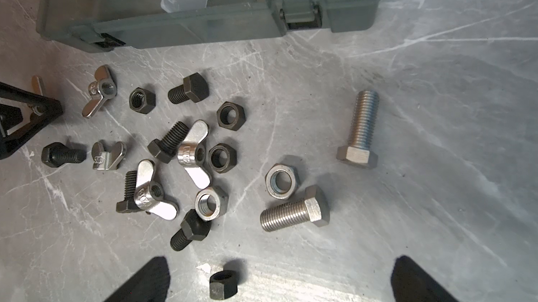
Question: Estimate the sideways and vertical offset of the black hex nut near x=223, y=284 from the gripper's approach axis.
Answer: It's 3.9 cm left and 8.5 cm down.

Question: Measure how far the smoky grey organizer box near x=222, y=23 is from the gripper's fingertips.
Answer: I estimate 15.7 cm.

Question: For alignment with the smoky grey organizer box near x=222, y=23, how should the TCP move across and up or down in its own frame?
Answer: It's 4.0 cm left and 7.4 cm up.

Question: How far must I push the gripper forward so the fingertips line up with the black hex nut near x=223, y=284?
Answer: Looks like 4.9 cm.

